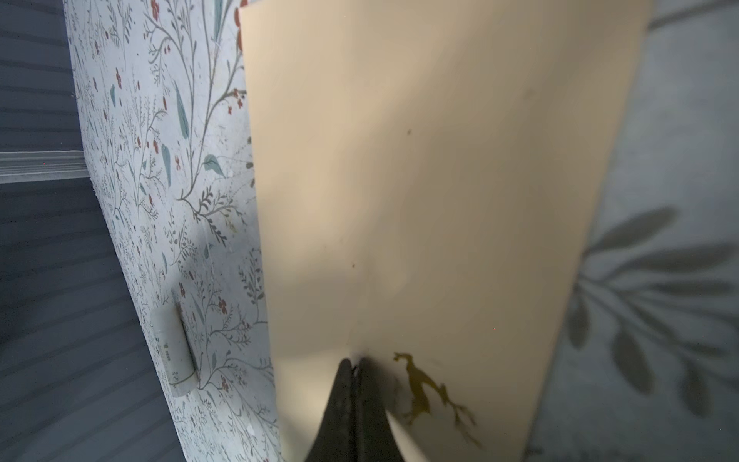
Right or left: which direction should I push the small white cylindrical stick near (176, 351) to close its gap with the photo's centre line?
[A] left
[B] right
B
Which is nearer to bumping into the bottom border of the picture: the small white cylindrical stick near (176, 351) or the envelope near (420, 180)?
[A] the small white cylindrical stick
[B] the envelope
A
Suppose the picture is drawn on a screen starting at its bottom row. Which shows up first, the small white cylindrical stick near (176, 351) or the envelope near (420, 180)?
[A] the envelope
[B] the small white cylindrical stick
B
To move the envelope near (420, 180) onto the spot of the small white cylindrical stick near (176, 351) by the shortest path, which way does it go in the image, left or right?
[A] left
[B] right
A
